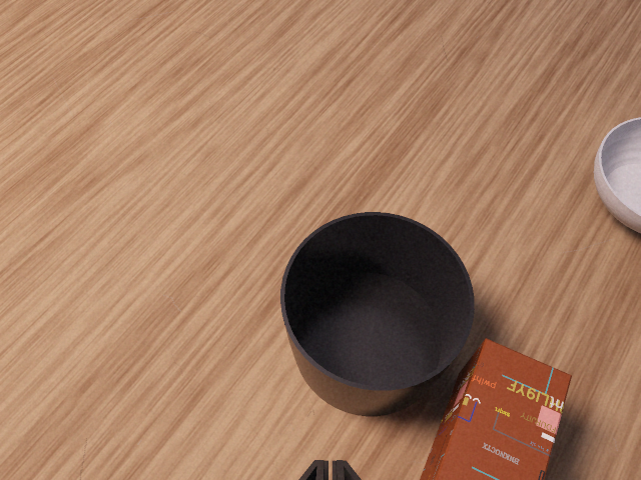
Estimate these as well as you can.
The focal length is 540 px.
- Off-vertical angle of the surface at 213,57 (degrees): 90 degrees
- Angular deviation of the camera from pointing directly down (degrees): 29 degrees
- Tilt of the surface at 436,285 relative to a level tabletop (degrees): 88 degrees
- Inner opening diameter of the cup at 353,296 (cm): 8.4 centimetres
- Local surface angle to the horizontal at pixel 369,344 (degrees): 0 degrees
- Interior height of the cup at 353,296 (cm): 6.1 centimetres
